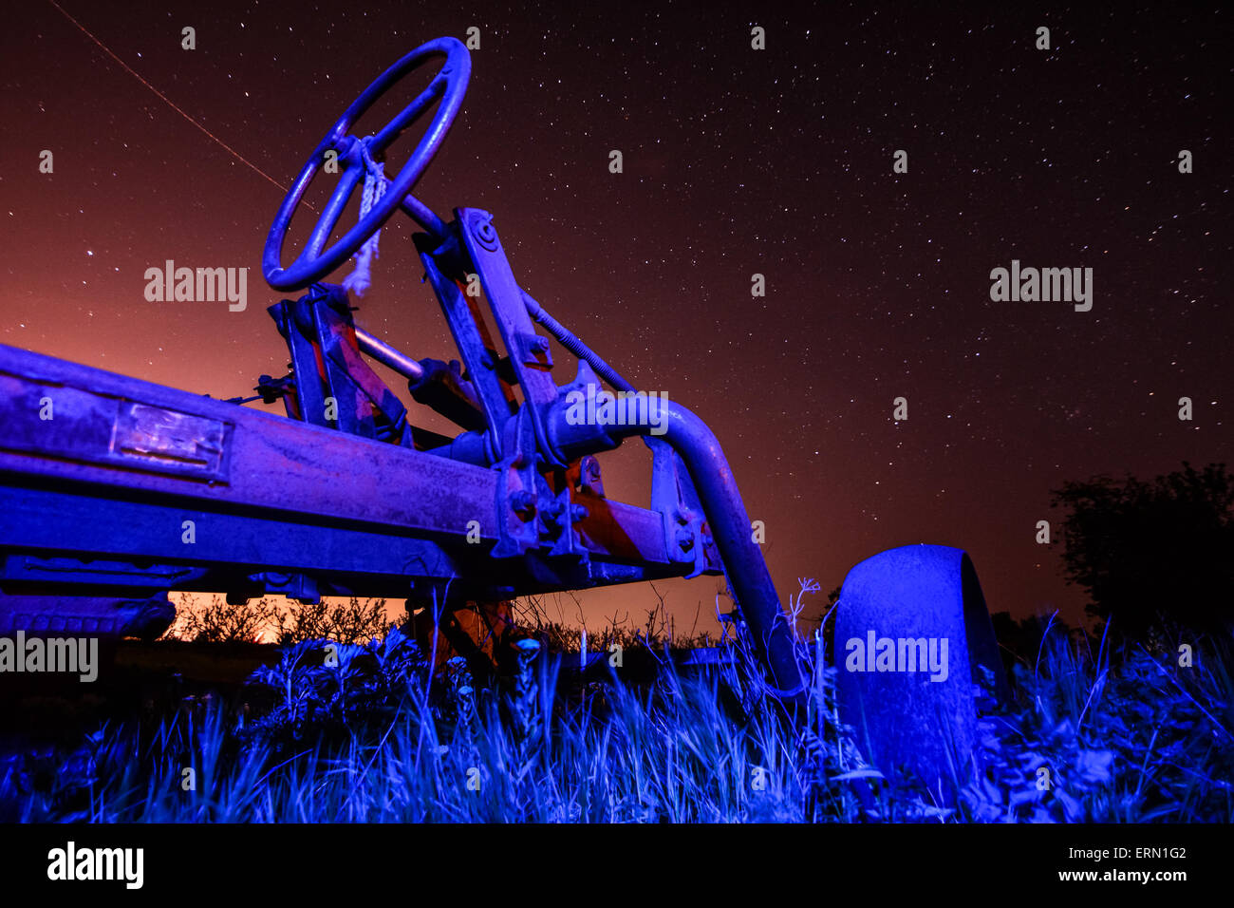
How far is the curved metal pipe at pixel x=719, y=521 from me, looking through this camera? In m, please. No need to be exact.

1.4

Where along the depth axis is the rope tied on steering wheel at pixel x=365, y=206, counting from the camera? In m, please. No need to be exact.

1.2

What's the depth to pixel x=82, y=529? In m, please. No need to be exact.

0.9

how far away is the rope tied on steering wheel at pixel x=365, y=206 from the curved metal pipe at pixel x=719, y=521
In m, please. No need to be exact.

0.7

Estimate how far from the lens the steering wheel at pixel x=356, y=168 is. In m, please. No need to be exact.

1.3

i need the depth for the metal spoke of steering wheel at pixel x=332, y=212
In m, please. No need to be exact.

1.3

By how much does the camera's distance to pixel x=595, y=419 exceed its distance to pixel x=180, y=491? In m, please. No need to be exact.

0.4

